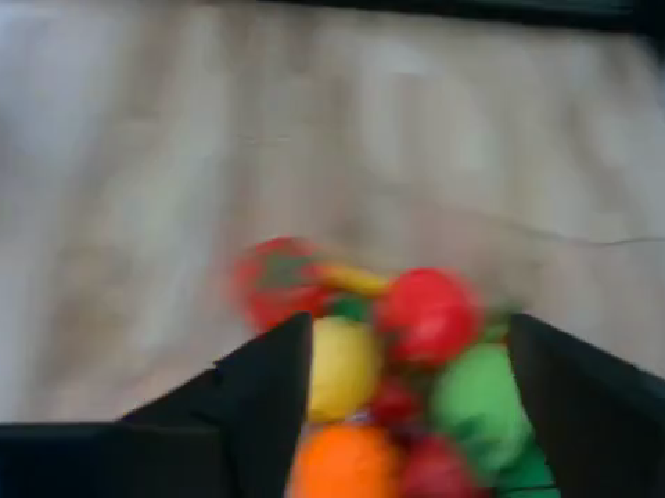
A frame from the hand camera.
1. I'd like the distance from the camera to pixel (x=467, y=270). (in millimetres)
316
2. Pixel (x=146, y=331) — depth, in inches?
11.1
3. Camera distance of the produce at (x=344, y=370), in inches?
9.0
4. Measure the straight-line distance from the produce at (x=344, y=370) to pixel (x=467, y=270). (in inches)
5.3
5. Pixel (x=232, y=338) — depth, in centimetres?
28.3
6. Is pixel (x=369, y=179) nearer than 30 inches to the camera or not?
yes
